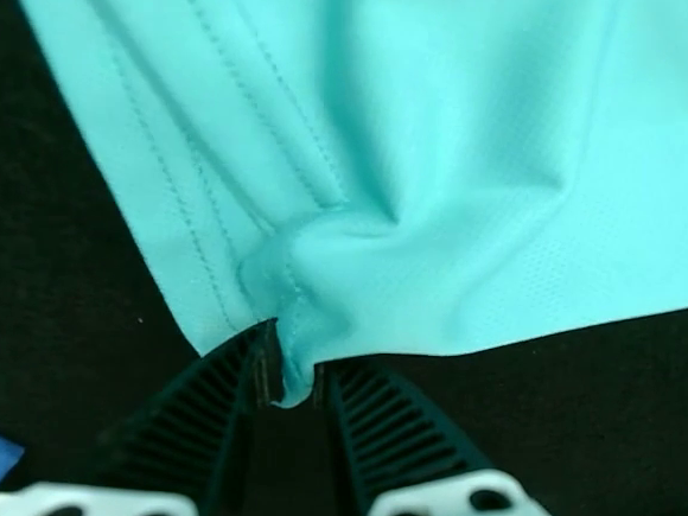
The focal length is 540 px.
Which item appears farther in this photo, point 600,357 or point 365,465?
point 600,357

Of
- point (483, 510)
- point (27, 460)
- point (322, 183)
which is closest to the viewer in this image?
point (483, 510)

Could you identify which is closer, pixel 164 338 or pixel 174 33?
pixel 174 33

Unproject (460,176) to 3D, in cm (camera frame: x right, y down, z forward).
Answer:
(2.7, -1.9, 12.7)

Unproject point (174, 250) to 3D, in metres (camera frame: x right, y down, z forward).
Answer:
(-0.039, -0.002, 0.124)

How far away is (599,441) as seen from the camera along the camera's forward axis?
18.3cm

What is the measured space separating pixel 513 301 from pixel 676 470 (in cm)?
11.6

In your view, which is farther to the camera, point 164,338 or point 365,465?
point 164,338

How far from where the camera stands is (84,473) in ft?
0.26

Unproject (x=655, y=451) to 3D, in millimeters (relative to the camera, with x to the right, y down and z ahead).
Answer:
(107, 67, 189)

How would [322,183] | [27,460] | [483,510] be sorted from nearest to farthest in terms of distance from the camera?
1. [483,510]
2. [322,183]
3. [27,460]

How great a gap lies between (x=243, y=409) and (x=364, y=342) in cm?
3.8

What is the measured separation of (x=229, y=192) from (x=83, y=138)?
0.106ft

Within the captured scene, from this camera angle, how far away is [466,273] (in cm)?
13.0

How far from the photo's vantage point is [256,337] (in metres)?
0.12

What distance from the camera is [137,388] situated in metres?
0.16

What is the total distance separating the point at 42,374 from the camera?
15.0cm

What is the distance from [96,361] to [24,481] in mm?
63

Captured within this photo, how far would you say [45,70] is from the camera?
107 mm

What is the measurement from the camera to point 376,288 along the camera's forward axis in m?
0.13

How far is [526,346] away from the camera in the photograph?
0.16 metres

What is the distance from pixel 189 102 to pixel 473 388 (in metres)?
0.11

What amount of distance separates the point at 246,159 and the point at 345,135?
0.02 metres
